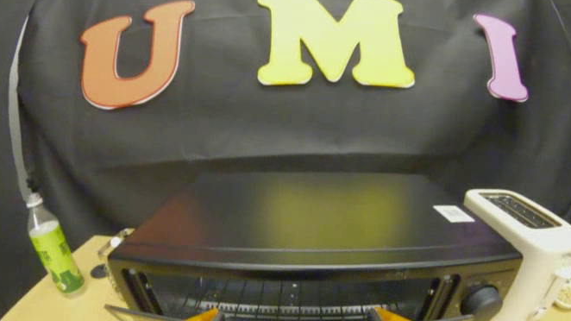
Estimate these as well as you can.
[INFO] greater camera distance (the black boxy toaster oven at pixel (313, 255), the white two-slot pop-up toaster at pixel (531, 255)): The white two-slot pop-up toaster.
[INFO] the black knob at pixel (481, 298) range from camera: 14.8 cm.
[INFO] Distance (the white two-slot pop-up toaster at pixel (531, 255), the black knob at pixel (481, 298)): 14.2 cm.
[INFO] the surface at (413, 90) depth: 56.6 cm.
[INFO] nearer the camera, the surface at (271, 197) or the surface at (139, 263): The surface at (139, 263).
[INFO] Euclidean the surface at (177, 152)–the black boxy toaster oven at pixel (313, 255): 47.4 cm.
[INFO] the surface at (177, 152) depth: 56.5 cm.
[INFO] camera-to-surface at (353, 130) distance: 57.0 cm.
